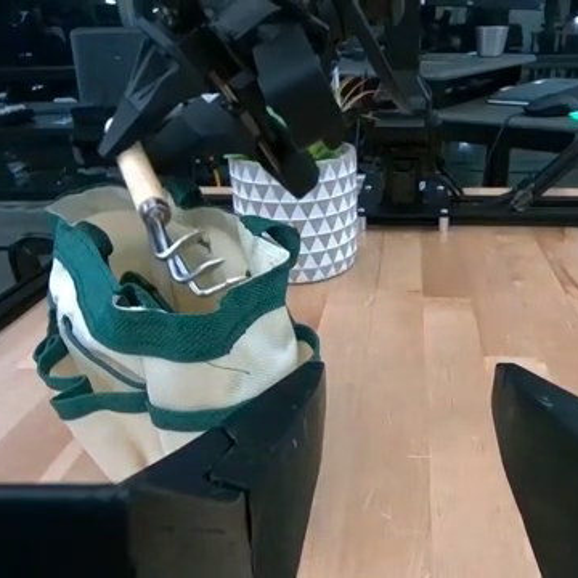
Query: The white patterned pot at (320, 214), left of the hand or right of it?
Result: Left.
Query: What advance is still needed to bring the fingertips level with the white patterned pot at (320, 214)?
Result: 42.0 cm.
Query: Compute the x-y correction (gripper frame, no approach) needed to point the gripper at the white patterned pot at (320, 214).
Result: Left 5.1 cm, then down 4.7 cm.
